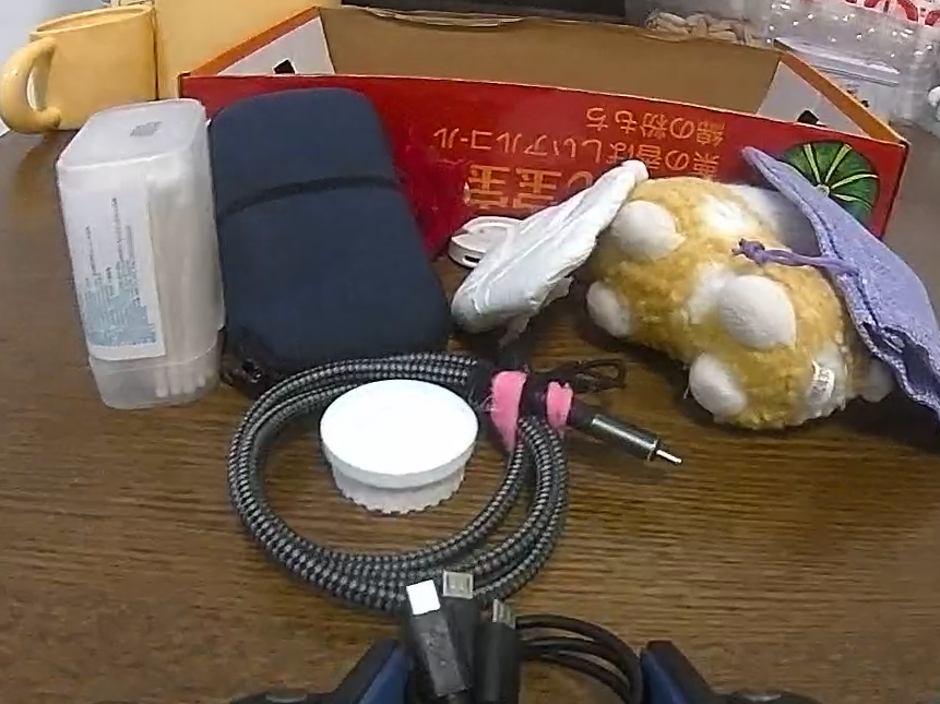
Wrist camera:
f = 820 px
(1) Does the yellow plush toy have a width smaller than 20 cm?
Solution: Yes.
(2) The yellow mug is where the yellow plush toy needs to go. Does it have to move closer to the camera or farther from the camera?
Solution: farther
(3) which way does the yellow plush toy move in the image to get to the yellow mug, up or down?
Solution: up
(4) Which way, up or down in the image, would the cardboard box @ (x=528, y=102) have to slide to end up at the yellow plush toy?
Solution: down
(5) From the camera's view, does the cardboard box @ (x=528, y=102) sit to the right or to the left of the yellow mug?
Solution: right
